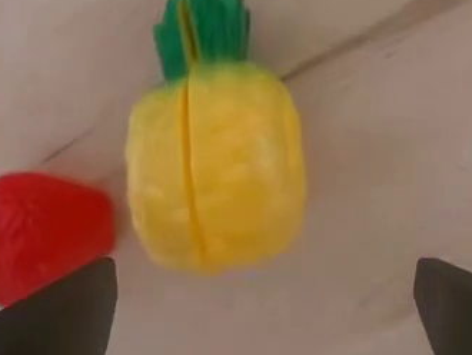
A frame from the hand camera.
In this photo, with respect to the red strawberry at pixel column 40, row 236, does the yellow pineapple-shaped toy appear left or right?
right
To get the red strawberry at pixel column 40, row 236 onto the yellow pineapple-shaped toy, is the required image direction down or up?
up
